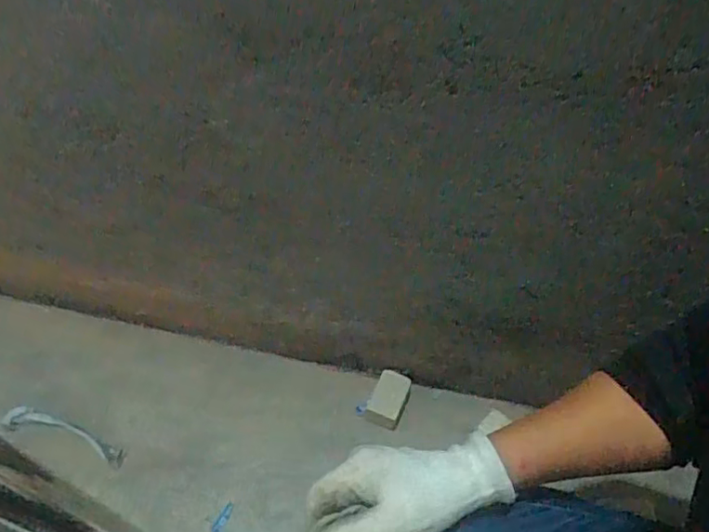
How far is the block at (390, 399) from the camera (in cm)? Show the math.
Edge pixels: (398, 372), (376, 424)
True span ≈ 7.6 cm
Span in the image = √((398 − 376)² + (424 − 372)²) = 56 px
Focal length ≈ 600 px
Distance from the camera = focal length × true span ÷ span in the image = 600 × 7.6 ÷ 56 = 81.4 cm
